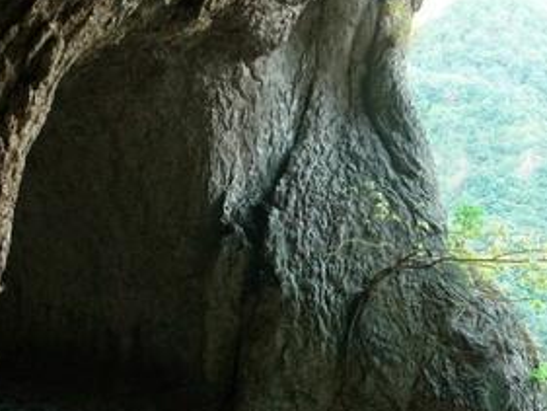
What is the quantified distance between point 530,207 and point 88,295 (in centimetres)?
2458

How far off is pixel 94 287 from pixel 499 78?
102ft

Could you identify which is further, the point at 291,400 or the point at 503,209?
the point at 503,209

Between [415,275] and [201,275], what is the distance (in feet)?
8.41

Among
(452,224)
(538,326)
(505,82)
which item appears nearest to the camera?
(452,224)

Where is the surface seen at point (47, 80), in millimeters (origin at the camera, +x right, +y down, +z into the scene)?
(-1350, -744, 6287)

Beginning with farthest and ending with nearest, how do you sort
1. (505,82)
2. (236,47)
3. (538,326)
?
1. (505,82)
2. (538,326)
3. (236,47)

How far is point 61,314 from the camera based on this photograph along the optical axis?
11025mm

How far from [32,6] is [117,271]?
5.34m

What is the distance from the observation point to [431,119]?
37224mm

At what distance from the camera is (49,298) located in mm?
11039

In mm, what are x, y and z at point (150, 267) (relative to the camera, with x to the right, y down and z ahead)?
(-1271, 647, 10830)

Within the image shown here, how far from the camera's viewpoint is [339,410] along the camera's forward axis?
10.8 metres

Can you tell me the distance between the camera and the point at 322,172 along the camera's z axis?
11.7 meters

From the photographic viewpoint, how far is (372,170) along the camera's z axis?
1223 cm

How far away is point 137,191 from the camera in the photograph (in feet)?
35.3

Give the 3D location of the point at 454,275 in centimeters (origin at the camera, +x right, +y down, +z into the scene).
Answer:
(209, 81, 1206)

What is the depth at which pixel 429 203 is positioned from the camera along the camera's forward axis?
1242 centimetres

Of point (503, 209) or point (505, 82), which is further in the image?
point (505, 82)

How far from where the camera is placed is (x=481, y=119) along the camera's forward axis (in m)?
37.4

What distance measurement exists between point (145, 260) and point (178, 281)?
414 mm

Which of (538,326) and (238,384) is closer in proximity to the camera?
(238,384)

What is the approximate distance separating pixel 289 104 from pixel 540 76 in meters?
29.7
